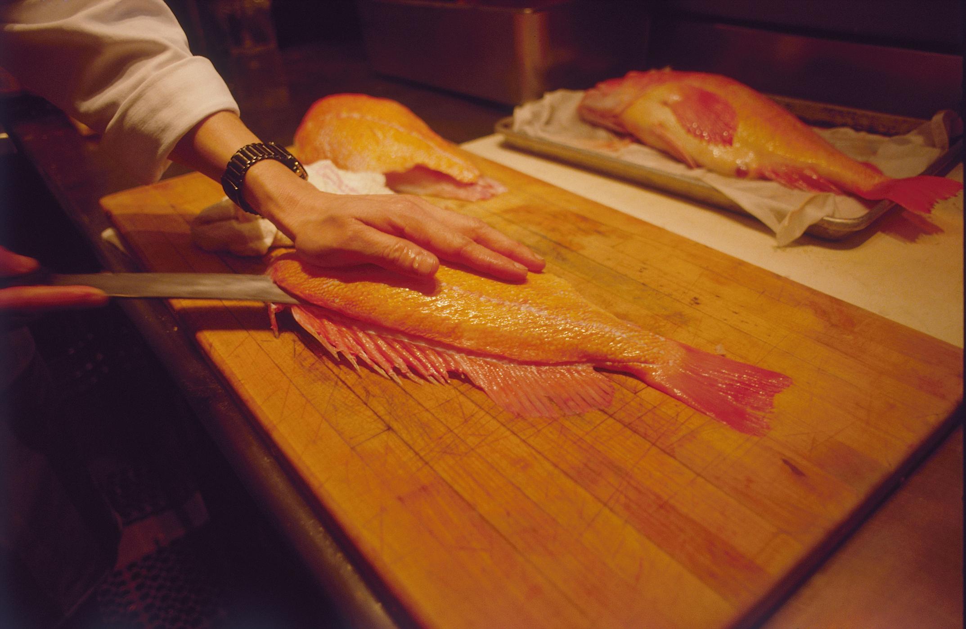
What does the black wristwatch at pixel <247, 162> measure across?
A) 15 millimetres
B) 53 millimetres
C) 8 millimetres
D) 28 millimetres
B
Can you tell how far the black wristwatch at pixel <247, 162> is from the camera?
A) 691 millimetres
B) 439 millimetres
B
